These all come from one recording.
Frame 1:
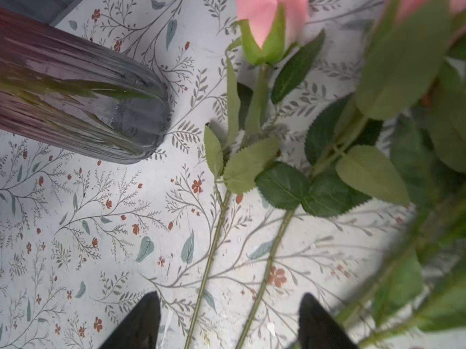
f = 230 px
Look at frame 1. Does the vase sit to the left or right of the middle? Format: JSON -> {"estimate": "left"}
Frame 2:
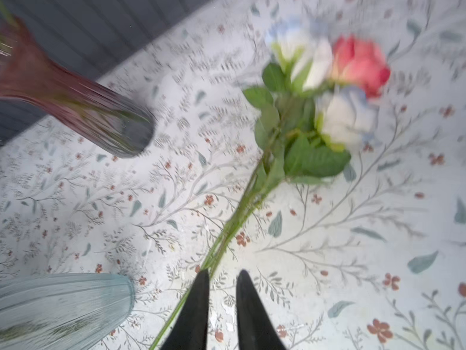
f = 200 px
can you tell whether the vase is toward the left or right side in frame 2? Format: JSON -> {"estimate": "left"}
